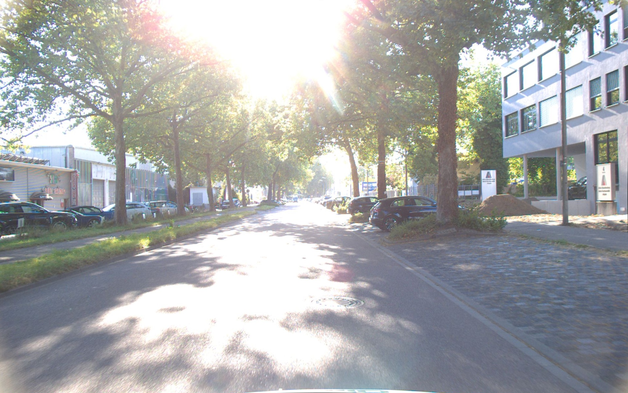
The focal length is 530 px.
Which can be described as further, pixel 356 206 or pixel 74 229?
pixel 356 206

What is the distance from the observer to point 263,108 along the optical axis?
4800 cm

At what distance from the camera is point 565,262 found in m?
10.4

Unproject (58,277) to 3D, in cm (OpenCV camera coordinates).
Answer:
(-540, 166, 1096)

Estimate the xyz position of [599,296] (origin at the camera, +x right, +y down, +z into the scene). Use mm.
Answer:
(3917, 1378, 7391)

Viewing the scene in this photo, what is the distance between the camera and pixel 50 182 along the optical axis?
165ft

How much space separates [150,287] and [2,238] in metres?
12.6

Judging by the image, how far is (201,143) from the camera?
52946mm

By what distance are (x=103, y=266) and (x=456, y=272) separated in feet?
27.2

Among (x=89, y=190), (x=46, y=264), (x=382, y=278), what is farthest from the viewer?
(x=89, y=190)

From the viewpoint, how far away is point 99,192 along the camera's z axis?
210 ft

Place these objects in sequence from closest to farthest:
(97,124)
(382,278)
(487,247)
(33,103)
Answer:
(382,278), (487,247), (33,103), (97,124)

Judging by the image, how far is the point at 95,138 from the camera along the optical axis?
39.9 metres

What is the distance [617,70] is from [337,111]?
16.7 metres

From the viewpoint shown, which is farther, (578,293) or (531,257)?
(531,257)

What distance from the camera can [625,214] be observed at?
20201mm

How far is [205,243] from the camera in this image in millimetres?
18139

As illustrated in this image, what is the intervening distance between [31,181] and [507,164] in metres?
59.4

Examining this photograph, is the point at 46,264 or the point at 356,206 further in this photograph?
the point at 356,206

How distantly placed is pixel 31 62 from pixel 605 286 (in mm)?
22539

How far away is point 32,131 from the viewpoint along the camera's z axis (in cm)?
2810

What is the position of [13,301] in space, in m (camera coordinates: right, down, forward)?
(-4.85, 1.63, 8.38)

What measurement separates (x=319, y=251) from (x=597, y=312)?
8850mm
